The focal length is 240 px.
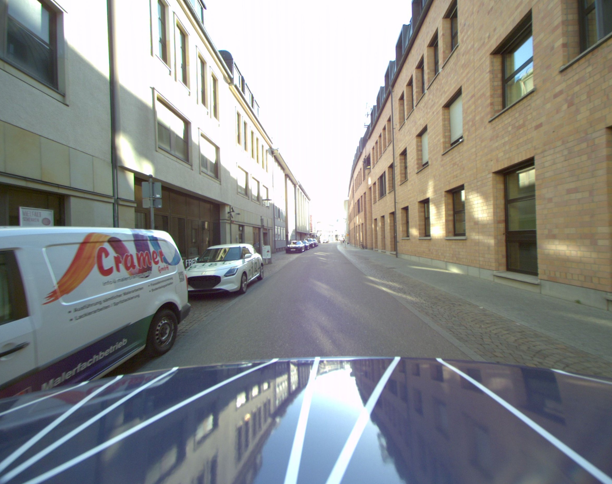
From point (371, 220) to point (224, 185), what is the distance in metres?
18.2

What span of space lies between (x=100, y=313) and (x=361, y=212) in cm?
3197

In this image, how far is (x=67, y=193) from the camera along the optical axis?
594 centimetres

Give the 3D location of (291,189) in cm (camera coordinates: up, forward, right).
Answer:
(872, 3935, -229)

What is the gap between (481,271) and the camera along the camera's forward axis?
7837 millimetres

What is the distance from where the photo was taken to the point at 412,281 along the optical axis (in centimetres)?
889

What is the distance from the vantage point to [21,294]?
1.99m

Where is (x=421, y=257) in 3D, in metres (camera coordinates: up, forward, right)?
(-0.84, 12.85, 6.45)

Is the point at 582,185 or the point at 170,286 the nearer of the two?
the point at 170,286

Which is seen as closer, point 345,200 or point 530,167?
point 530,167

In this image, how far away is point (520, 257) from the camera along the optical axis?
7003 mm

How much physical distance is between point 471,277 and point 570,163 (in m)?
4.67

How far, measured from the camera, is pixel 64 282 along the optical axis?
7.69 feet

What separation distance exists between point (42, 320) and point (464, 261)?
10651 mm

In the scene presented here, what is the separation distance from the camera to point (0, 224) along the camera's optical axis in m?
4.78

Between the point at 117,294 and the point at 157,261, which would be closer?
the point at 117,294

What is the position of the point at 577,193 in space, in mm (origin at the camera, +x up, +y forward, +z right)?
(1028, 4680, 5745)

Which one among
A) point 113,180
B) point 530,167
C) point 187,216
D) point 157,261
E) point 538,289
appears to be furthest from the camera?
point 187,216

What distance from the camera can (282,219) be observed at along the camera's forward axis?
31362 millimetres

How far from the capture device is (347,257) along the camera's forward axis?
20.3 m

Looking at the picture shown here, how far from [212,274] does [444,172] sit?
33.2ft

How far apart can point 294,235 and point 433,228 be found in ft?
102

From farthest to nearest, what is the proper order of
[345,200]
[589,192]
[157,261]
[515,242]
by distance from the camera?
1. [345,200]
2. [515,242]
3. [589,192]
4. [157,261]
